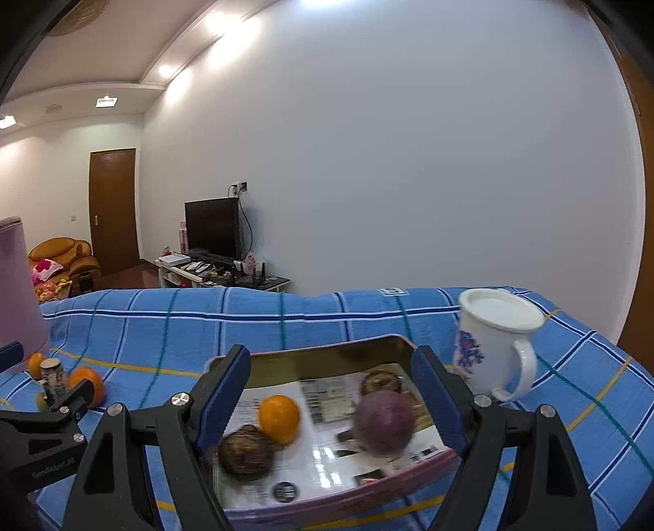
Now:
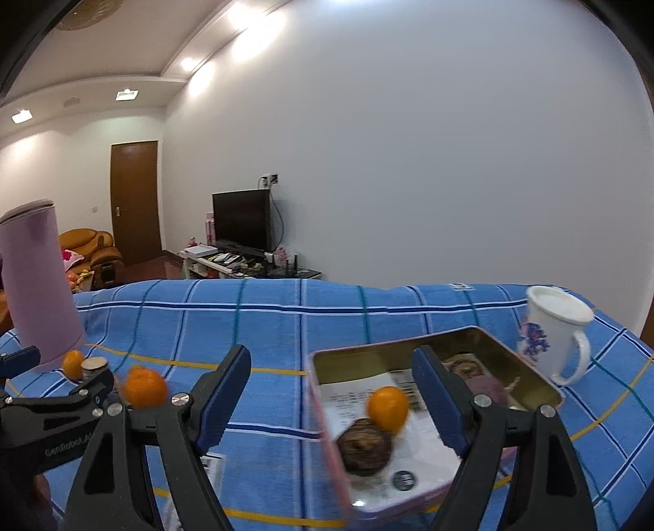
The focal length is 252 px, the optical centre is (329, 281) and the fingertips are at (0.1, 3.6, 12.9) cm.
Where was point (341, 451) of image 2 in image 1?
[221, 454]
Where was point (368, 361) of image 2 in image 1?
[280, 368]
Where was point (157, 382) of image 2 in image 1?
[96, 383]
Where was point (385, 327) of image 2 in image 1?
[302, 335]
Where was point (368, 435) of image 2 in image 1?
[245, 441]
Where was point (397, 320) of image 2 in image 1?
[315, 327]
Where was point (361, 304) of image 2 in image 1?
[278, 311]
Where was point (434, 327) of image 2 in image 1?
[355, 335]
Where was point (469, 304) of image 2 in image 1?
[400, 310]
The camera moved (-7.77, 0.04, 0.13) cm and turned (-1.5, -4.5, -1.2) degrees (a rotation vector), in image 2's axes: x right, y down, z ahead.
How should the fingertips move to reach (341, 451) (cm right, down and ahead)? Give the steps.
Same point in image 1: (221, 454)
Lens distortion: too large to triangulate
Estimated depth ≈ 14.4 cm
Right of the camera ≈ 0.8 cm
Down from the camera ≈ 11.7 cm
Offset = (right, down, depth) - fingertips = (0.8, 11.7, 14.4) - (0.1, 3.6, 12.9) = (0.7, 8.1, 1.5) cm
Between the fingers? no
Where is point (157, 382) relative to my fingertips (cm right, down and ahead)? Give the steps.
Same point in image 1: (96, 383)
Lens distortion: too large to triangulate
Estimated depth ≈ 18.1 cm
Right of the camera ≈ -16.1 cm
Down from the camera ≈ 9.5 cm
Offset = (right, down, depth) - fingertips = (-16.1, 9.5, 18.1) - (0.1, 3.6, 12.9) = (-16.2, 5.9, 5.2) cm
Between the fingers? no
